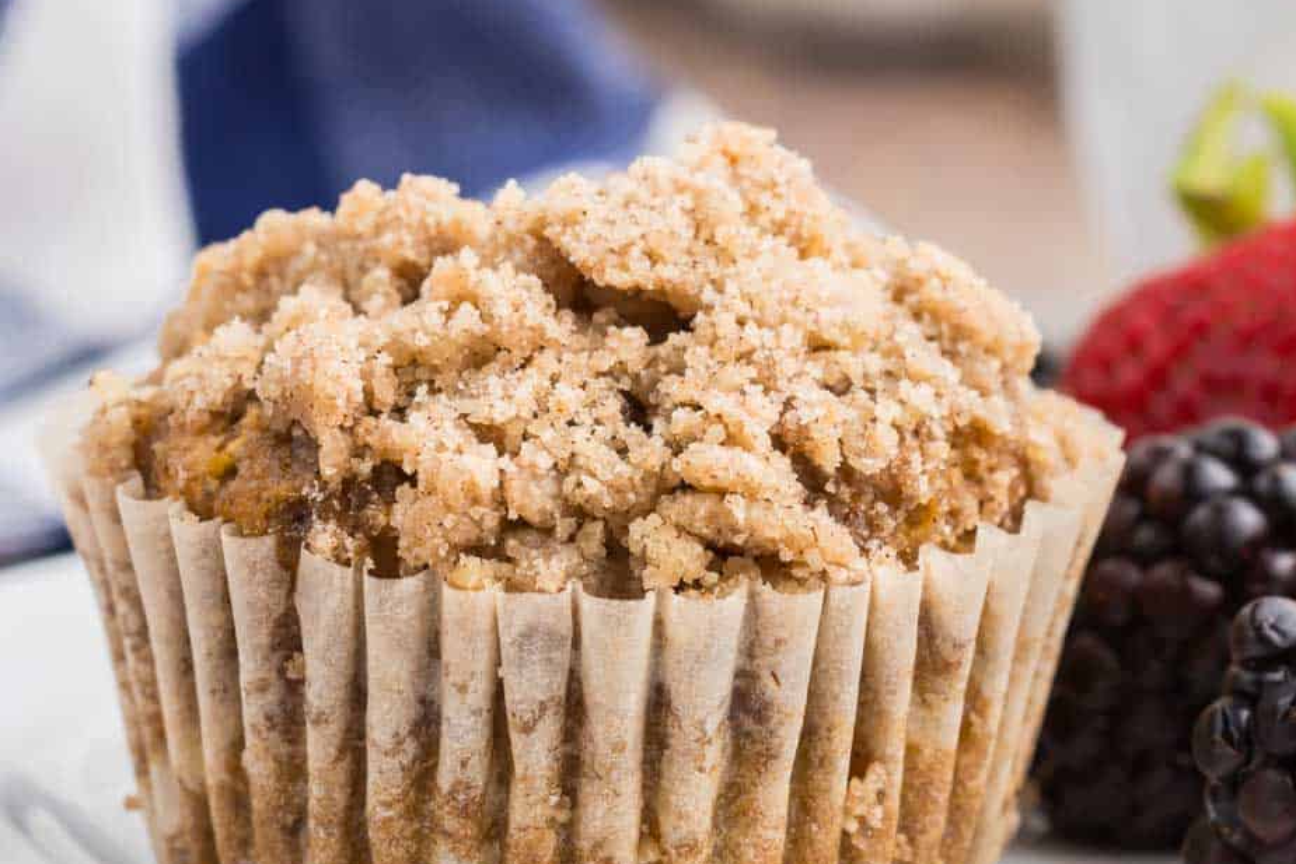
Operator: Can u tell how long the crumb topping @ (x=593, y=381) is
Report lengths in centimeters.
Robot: 6.4 centimeters
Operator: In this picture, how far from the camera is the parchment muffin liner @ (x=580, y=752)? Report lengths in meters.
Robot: 0.311 meters
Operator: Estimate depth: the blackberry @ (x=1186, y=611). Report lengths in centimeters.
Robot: 34.1 centimeters
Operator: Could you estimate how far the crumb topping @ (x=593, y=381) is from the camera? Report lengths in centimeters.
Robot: 31.3 centimeters
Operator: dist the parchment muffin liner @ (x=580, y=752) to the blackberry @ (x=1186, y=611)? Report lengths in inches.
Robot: 2.0 inches
